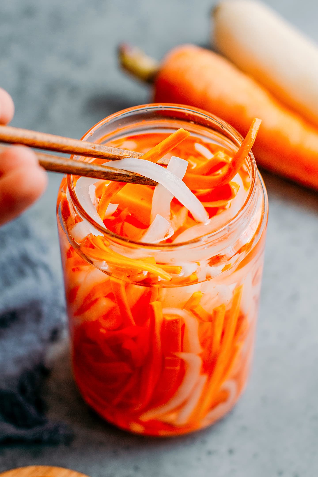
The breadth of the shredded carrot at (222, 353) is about 0.5 cm.
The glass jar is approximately 7.9 cm in width.
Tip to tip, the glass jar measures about 13.5 cm.
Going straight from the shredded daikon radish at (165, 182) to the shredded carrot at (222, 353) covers 8.2 cm.
